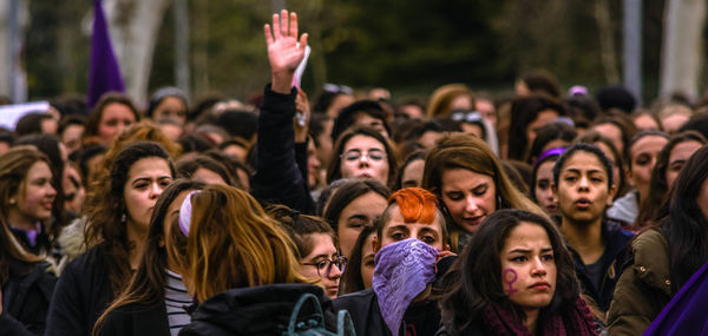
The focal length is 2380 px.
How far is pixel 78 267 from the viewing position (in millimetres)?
11324

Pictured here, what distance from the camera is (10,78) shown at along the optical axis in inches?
1863

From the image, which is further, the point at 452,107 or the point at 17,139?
the point at 452,107

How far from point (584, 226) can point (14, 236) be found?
3.39 metres

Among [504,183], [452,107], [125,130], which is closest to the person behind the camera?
[504,183]

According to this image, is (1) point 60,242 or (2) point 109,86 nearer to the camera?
(1) point 60,242

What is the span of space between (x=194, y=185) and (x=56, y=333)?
4.25ft

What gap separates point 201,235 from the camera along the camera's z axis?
8.33 metres

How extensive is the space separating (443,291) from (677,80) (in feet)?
121

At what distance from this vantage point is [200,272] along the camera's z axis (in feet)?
27.2

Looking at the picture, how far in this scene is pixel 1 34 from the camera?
4959 cm

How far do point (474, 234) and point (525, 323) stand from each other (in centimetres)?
47

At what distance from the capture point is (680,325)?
9.26 m

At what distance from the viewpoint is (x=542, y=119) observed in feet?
63.9

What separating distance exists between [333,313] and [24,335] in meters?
2.55

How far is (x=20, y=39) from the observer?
1775 inches

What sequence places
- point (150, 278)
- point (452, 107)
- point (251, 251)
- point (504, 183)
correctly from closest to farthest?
point (251, 251)
point (150, 278)
point (504, 183)
point (452, 107)

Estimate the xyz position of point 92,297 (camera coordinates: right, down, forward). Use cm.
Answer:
(-122, 61, 1114)

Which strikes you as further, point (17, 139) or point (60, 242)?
point (17, 139)

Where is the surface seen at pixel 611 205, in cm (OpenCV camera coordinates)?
(167, 24, 1539)

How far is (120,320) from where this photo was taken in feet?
31.5

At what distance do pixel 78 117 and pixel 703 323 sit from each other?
13.5 metres

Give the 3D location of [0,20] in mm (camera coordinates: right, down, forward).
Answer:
(-7419, -3096, 49928)
